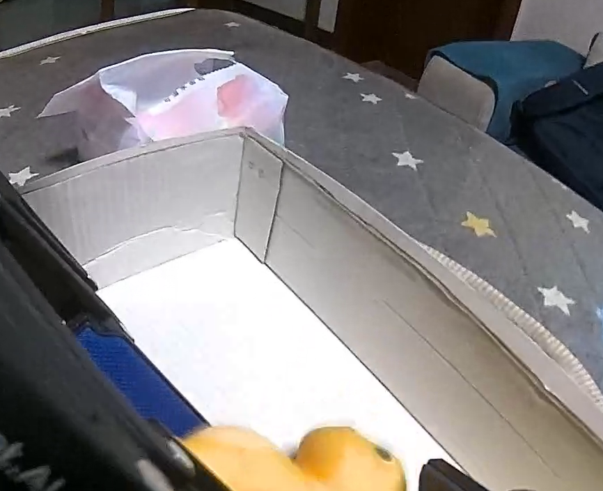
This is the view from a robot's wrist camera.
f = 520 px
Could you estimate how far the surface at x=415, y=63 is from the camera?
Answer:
229.5 cm
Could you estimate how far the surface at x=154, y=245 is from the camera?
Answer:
25.5 cm
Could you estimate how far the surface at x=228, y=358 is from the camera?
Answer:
22.4 cm
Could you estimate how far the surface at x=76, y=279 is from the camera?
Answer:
13.7 cm
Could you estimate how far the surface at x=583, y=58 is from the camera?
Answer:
139.3 cm
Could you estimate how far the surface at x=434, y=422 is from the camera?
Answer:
20.4 cm
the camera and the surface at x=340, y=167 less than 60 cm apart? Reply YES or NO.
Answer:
YES
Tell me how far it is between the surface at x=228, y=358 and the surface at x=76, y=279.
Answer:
10.2 cm
